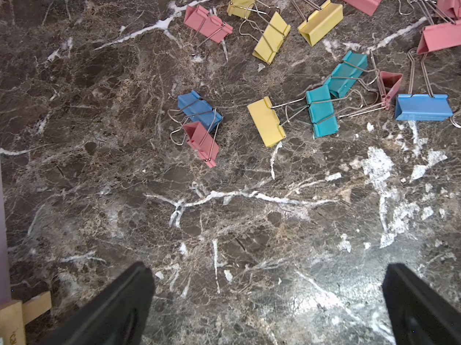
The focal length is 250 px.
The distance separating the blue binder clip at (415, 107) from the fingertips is 25 cm.
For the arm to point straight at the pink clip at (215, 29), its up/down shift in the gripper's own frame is 6 cm up.
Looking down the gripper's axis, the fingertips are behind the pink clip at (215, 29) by 25 cm.
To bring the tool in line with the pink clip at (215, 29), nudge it left.
